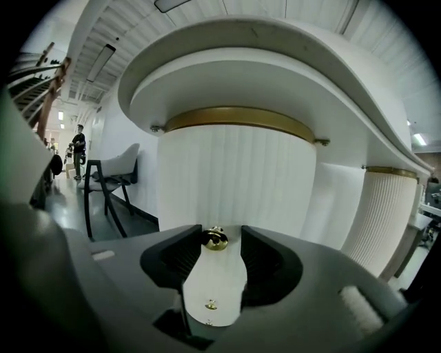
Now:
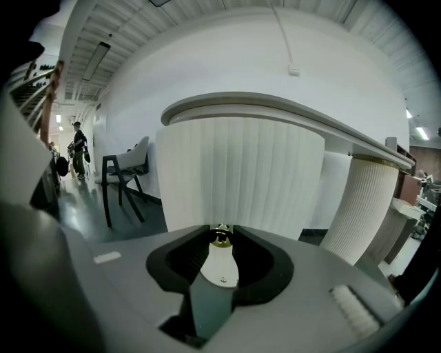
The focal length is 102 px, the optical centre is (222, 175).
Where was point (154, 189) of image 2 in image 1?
[141, 201]
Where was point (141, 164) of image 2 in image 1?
[129, 173]
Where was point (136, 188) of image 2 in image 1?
[123, 198]
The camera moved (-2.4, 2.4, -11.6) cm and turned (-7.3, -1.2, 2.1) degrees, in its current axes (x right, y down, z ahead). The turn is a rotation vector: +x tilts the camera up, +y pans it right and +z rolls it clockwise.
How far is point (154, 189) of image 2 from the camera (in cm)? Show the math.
In image 1: (141, 201)
Lens distortion: too large to triangulate
Depth by eye ≈ 106.7 cm
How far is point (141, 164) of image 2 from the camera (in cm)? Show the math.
In image 1: (129, 173)
Lens distortion: too large to triangulate
Depth by eye ≈ 80.6 cm
